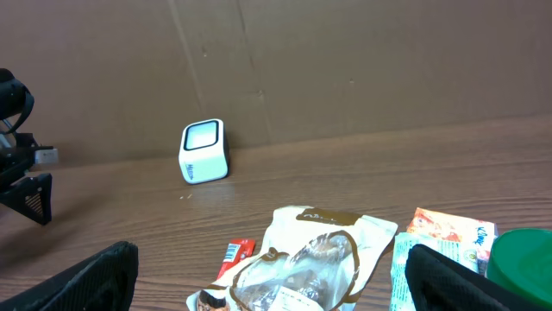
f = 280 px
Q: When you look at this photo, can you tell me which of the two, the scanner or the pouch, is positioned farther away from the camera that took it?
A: The scanner is the more distant one.
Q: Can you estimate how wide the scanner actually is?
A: I'd estimate 9 centimeters.
